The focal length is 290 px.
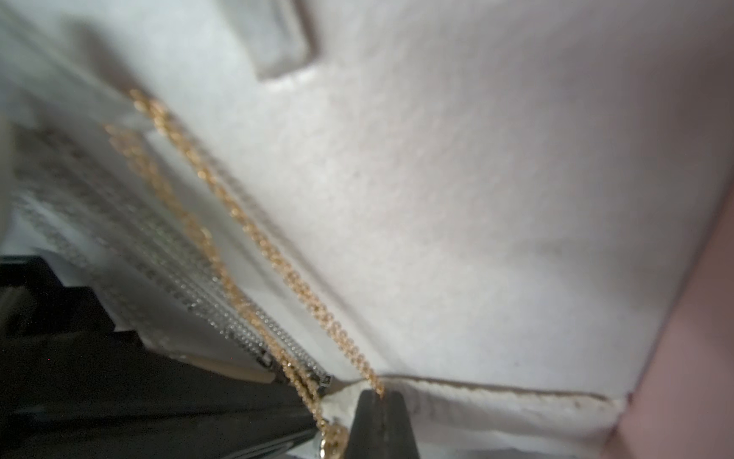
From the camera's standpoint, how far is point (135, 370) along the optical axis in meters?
0.080

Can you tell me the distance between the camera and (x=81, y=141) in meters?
0.060

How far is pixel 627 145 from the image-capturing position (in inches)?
1.64

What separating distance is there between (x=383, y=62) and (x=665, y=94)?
3.7cm

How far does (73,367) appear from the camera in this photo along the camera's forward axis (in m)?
0.072

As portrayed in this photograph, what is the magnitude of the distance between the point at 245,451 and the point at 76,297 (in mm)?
73

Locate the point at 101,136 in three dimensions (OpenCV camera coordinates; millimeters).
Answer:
(-55, -18, 59)

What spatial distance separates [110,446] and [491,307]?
10.0 cm

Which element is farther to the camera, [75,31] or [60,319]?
[60,319]

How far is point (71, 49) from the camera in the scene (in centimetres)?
4.7

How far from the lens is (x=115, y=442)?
7.2cm

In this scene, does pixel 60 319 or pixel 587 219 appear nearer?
pixel 587 219

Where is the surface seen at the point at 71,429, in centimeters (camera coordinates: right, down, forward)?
(-7.3, 4.6, 6.9)

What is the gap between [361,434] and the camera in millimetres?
72

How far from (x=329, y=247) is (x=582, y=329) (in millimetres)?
60

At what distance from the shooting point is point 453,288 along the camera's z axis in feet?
0.214

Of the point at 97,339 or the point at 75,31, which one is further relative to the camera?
the point at 97,339
